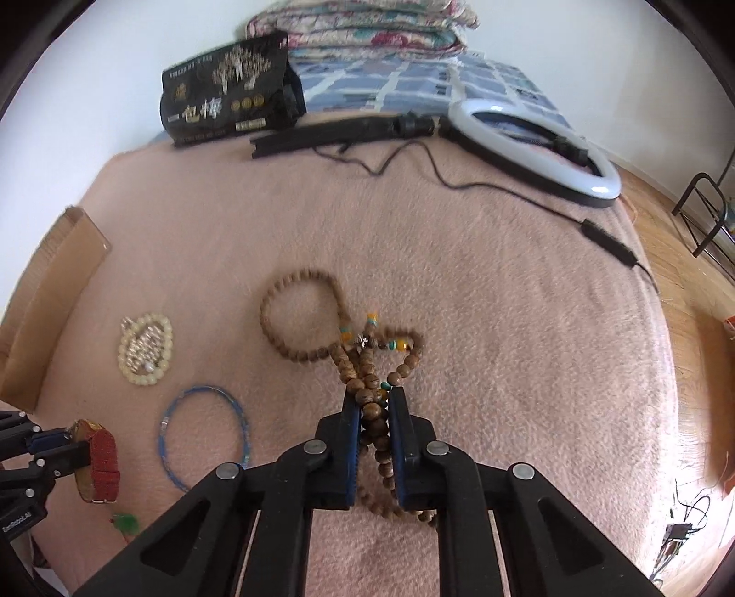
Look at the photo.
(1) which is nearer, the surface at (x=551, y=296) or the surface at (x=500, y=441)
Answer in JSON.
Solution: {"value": "surface at (x=500, y=441)"}
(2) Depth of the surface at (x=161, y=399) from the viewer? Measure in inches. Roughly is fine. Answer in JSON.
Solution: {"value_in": 6}
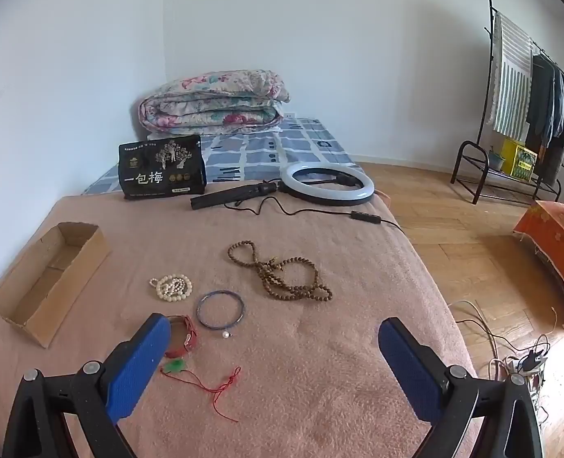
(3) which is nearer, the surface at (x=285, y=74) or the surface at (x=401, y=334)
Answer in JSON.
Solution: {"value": "surface at (x=401, y=334)"}
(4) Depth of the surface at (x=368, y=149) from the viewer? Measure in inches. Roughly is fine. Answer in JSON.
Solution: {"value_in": 68}
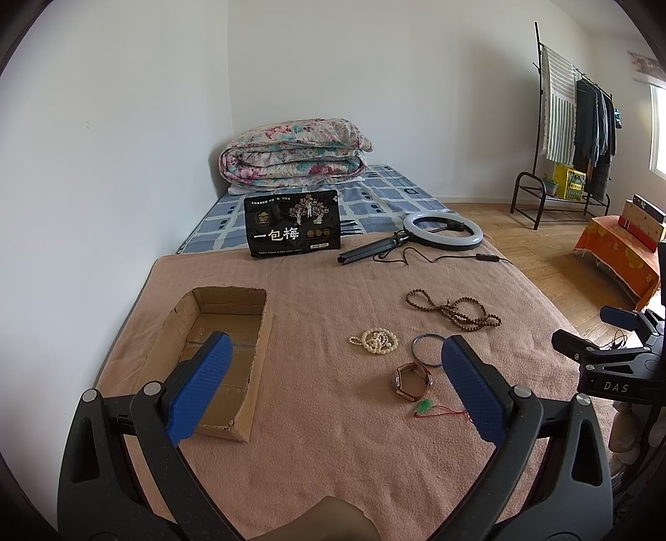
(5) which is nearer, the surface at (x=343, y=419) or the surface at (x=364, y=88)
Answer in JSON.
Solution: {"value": "surface at (x=343, y=419)"}
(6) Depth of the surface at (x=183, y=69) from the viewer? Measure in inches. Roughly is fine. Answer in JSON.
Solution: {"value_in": 26}
